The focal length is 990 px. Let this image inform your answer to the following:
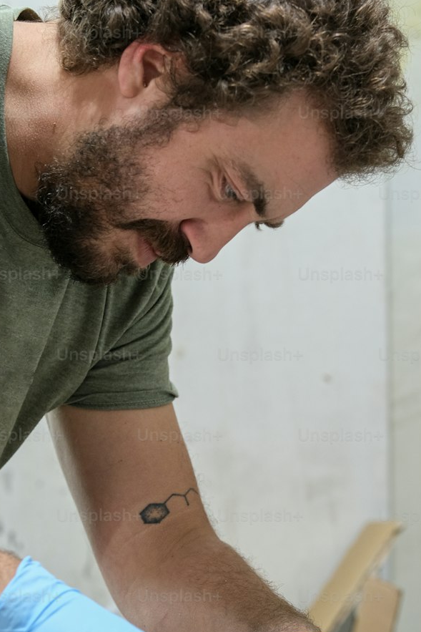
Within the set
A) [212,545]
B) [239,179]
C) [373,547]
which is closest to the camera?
[239,179]

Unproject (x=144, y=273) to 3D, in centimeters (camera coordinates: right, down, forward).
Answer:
(-10, -7, 157)

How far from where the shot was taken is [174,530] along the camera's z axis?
4.97 ft

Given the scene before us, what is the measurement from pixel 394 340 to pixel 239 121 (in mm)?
1566

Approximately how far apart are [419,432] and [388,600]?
0.49 meters

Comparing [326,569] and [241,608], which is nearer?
[241,608]

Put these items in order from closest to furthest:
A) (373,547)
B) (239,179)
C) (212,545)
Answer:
(239,179)
(212,545)
(373,547)

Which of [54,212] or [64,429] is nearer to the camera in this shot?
[54,212]

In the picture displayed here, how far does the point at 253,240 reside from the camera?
2.54 metres

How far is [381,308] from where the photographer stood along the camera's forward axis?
2.64 metres

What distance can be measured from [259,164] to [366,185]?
4.49ft

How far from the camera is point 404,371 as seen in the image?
8.92ft

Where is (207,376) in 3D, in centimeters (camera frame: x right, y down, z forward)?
(-1, 15, 252)

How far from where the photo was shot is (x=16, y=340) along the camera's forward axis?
1415 mm

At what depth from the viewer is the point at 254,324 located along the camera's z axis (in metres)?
2.54

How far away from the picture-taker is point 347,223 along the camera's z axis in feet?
8.53

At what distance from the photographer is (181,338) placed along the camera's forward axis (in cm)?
251

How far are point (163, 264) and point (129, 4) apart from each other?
1.31 feet

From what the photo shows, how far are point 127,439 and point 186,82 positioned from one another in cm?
57

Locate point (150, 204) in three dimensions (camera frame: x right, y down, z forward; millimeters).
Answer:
(-80, -148, 1336)

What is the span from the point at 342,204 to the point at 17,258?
4.54ft

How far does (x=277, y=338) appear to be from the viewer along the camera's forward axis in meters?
2.56

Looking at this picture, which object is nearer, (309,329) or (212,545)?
(212,545)
